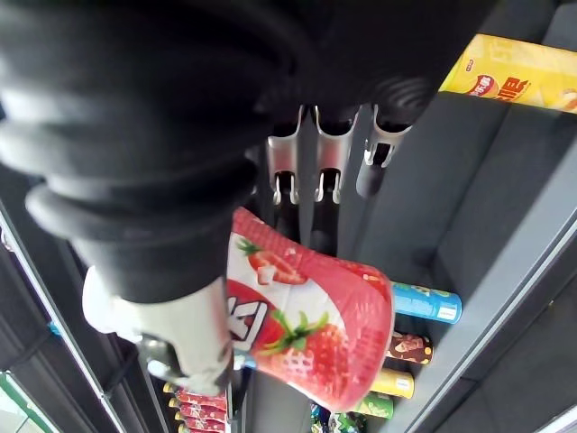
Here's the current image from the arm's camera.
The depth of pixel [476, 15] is 58 millimeters.
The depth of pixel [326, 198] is 149 millimeters.
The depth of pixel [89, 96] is 40 millimeters.
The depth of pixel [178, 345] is 70 millimeters.
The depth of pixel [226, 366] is 82 millimeters.
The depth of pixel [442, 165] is 538 millimeters.
